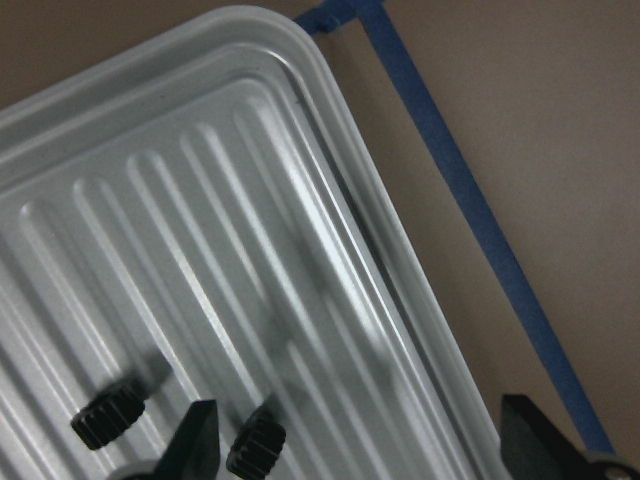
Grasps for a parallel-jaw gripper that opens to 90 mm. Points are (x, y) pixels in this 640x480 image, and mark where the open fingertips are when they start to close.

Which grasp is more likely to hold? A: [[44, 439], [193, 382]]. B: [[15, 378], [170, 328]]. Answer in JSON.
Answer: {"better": "A", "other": "misses"}

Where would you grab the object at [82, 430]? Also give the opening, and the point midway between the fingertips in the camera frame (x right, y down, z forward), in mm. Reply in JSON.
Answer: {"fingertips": [[88, 364], [145, 444]], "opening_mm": 35, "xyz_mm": [-74, 59, 162]}

